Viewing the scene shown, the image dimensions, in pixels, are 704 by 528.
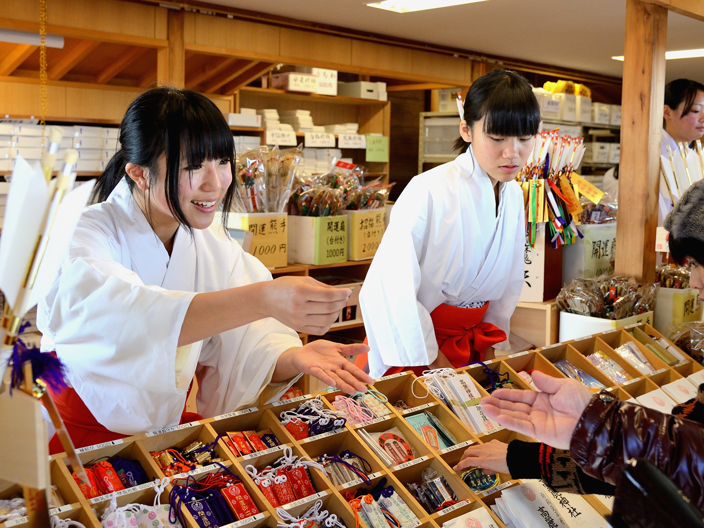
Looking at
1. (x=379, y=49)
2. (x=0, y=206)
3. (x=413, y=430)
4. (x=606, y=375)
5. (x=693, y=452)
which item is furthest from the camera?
(x=379, y=49)

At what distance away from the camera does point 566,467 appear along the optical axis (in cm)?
131

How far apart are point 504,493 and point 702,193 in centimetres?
72

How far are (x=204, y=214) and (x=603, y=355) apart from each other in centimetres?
135

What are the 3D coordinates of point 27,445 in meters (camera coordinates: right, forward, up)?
(-0.34, 0.71, -0.19)

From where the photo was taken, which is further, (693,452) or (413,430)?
(413,430)

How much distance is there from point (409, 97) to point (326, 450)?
5.33m

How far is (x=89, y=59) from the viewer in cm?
426

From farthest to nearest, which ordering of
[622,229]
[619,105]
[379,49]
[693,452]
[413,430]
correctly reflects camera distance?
[619,105] > [379,49] > [622,229] > [413,430] > [693,452]

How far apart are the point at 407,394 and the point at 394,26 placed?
3.48 m

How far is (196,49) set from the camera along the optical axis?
3.93m

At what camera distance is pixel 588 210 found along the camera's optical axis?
3.23 m

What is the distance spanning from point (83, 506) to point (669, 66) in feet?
21.8

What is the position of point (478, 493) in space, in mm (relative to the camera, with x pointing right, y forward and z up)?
(251, 1343, -458)

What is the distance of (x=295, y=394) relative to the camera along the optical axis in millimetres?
2226

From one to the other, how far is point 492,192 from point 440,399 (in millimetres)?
1004

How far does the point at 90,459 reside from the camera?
47.7 inches

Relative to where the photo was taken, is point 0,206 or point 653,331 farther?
point 0,206

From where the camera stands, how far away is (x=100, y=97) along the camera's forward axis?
416 centimetres

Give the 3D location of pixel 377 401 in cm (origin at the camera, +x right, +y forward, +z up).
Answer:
(6, 156, -32)

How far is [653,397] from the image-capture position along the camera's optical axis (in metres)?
1.90

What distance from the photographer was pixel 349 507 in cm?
121

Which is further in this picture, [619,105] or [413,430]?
[619,105]
